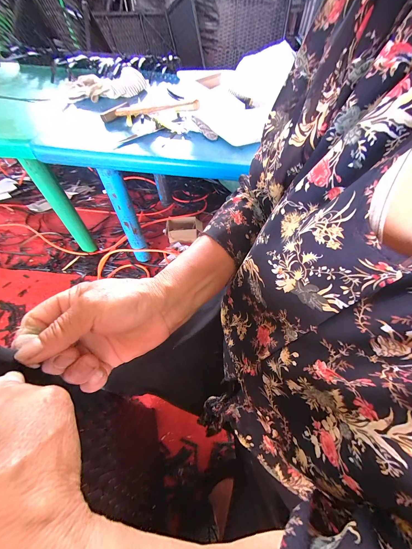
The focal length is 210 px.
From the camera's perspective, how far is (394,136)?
0.11m

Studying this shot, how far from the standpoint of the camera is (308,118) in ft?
0.52

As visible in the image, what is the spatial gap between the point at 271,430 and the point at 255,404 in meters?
0.03

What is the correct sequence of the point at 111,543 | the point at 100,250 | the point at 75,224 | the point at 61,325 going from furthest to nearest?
the point at 100,250 → the point at 75,224 → the point at 61,325 → the point at 111,543

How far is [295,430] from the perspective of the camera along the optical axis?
172 mm

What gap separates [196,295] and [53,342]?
0.11 m

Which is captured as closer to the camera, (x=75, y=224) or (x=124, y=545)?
(x=124, y=545)

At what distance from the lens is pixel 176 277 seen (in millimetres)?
189

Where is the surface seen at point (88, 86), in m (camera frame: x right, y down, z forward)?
(-0.344, -0.551, 0.657)

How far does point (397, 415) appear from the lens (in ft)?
0.34

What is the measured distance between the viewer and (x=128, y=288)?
0.17 metres

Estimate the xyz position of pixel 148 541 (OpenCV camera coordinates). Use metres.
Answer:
(-0.023, 0.109, 0.086)

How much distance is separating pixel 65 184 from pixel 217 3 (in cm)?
162.8

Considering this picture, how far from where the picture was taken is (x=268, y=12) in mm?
1525

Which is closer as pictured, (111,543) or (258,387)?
(111,543)

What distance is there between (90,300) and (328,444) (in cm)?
19.2

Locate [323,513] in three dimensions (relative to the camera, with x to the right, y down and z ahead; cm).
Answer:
(8.7, 17.6, 15.0)

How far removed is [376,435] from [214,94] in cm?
83.7

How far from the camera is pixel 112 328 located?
0.16 m

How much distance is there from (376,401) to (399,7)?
21.6 cm

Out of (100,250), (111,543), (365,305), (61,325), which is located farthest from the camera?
(100,250)

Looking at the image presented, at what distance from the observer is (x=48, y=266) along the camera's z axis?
95.3 centimetres

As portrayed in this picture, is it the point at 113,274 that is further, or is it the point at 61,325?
the point at 113,274
